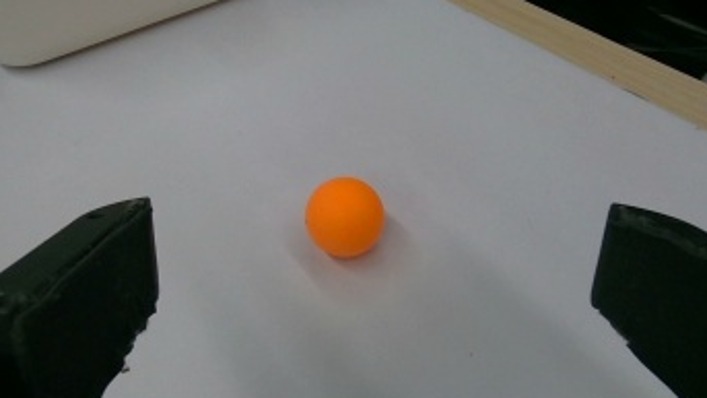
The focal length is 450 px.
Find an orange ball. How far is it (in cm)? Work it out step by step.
Location: (343, 209)
Endpoints: (306, 217), (384, 217)
Span in pixels = 384 − 306 = 78 px
Real span ≈ 3.8 cm
Distance from the camera = focal length × real span / span in pixels = 450 × 3.8 / 78 = 21.9 cm
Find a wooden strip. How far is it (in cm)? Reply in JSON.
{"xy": [695, 102], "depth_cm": 34.8}
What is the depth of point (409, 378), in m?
0.192
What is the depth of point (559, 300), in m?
0.215
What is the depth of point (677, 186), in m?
0.265
